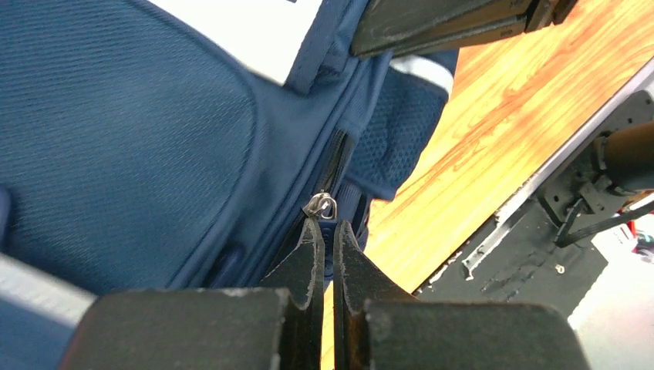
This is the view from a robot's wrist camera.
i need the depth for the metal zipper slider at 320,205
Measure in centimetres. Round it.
About 13 cm.
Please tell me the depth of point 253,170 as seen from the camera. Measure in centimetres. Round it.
Estimated at 13 cm.
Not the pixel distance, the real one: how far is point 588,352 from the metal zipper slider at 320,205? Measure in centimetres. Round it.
33 cm or so.
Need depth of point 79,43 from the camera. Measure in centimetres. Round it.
It's roughly 13 cm from the lens.
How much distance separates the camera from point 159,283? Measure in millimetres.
Estimated at 125 mm.
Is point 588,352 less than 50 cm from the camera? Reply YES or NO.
YES.
